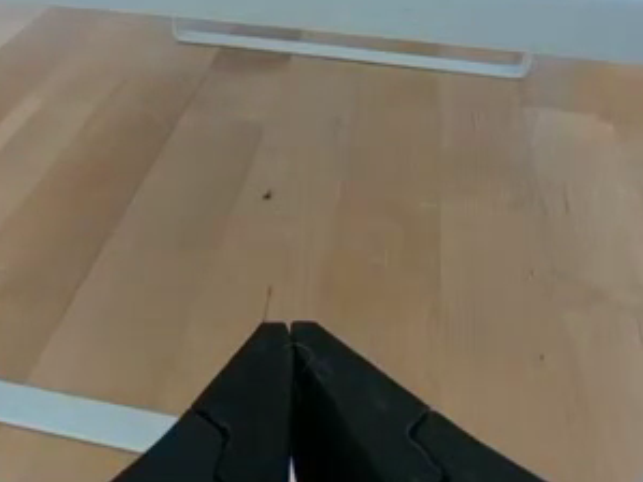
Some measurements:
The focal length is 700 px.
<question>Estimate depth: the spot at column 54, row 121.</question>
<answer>Its depth is about 36.6 centimeters.</answer>
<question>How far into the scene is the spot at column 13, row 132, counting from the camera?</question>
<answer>It's roughly 35.4 centimeters from the lens.</answer>
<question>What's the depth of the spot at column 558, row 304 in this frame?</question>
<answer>It's 29.5 centimeters away.</answer>
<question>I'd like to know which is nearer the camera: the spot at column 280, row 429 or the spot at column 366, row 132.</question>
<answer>The spot at column 280, row 429 is in front.</answer>
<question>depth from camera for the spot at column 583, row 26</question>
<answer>12.3 centimeters.</answer>
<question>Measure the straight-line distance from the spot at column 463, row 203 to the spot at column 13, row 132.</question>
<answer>roughly 23.4 centimeters</answer>
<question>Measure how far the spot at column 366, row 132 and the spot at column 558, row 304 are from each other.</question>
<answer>Roughly 14.2 centimeters in a straight line.</answer>
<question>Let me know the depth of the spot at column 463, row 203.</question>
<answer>The depth is 34.1 centimeters.</answer>
